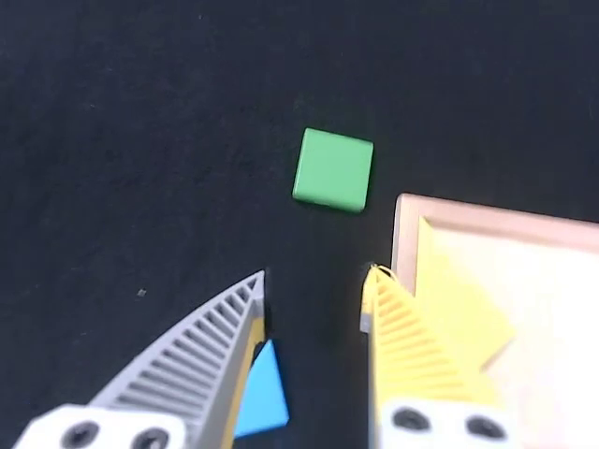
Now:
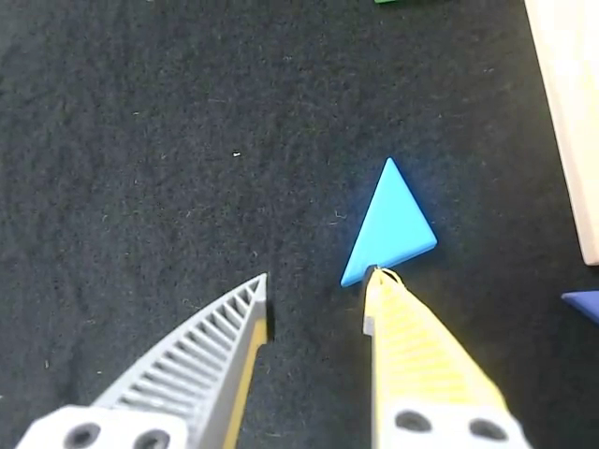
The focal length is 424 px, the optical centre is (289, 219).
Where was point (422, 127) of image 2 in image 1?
[302, 317]
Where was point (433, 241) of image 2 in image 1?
[287, 419]
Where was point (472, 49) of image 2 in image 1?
[352, 263]
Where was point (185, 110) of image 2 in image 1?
[105, 235]
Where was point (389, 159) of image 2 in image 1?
[271, 341]
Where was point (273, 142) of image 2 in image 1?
[179, 292]
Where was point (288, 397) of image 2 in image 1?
out of view
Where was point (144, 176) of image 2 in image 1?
[46, 288]
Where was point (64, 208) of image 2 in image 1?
out of view
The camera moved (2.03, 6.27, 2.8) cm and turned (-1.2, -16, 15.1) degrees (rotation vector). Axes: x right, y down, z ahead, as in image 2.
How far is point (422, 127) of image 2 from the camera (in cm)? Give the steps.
In image 1: (302, 317)
Lens distortion: small
Without the rotation = (302, 317) rotated by (1.2, 16, -15.1) degrees = (449, 290)
Parallax in y = 290 − 127 = 163 px
Pixels from centre = 290 − 219 = 71 px
Depth = (focal length × move down − pixels from centre × move ahead) ÷ parallax = (424 × 6.27 − 71 × 2.8) ÷ 163 = (2658.48 − 198.8) ÷ 163 = 2459.68 ÷ 163 = 15.1 cm
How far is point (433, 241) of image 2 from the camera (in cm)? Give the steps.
In image 1: (287, 419)
Lens distortion: small
Without the rotation = (287, 419) rotated by (1.2, 16, -15.1) degrees = (461, 397)
Parallax in y = 397 − 241 = 156 px
Pixels from centre = 397 − 219 = 178 px
Depth = (focal length × move down − pixels from centre × move ahead) ÷ parallax = (424 × 6.27 − 178 × 2.8) ÷ 156 = (2658.48 − 498.4) ÷ 156 = 2160.08 ÷ 156 = 13.8 cm
